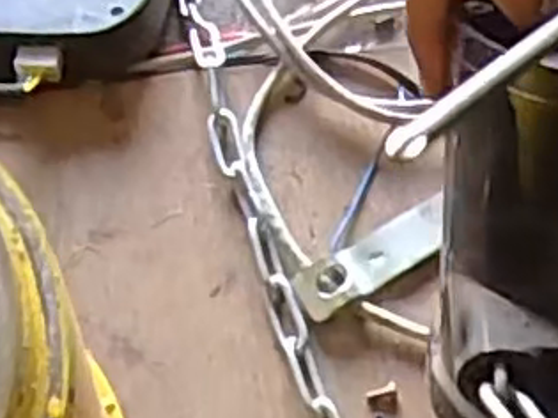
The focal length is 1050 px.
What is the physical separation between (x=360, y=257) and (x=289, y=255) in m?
0.029

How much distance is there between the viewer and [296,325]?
16.54 inches

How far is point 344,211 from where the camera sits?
44.4 centimetres

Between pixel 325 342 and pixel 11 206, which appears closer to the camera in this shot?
pixel 11 206

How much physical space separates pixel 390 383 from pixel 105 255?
0.125m

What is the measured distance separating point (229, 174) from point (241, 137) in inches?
0.75

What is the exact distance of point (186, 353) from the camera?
416mm

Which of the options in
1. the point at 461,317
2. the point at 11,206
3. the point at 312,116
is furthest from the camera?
the point at 312,116

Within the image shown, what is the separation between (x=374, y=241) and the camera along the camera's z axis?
43.7 cm

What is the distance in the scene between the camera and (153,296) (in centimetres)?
42.5

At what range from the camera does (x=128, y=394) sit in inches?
16.00

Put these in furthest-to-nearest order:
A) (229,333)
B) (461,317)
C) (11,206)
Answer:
(229,333), (461,317), (11,206)

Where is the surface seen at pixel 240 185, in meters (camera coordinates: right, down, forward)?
(-0.016, -0.010, 0.440)

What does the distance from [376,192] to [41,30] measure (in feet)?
0.519

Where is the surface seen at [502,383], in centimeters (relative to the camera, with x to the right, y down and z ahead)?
(5.6, 4.4, 27.1)

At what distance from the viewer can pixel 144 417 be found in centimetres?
40.3

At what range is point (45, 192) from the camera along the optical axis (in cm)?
43.8

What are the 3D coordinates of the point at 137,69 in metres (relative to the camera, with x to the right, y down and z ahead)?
(-0.064, -0.063, 0.471)

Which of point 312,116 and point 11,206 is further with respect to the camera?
point 312,116

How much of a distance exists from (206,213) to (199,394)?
0.250 feet

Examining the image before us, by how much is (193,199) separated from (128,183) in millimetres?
29

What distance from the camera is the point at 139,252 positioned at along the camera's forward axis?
1.420 feet
